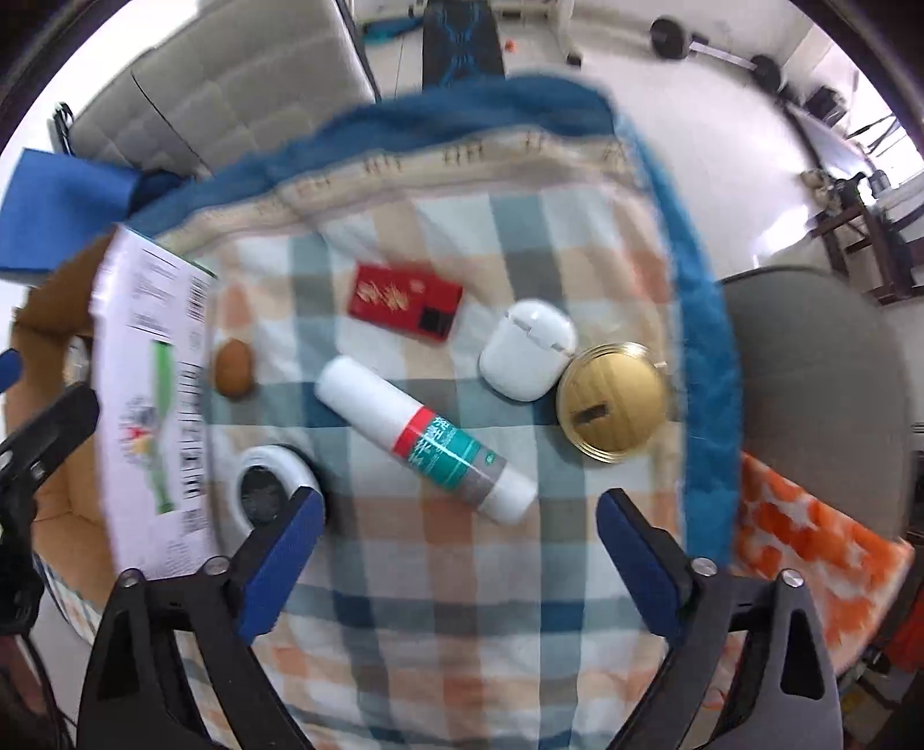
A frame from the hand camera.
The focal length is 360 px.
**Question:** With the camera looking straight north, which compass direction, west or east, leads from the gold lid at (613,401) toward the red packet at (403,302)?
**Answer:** west

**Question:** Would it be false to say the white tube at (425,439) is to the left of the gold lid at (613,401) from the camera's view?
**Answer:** no

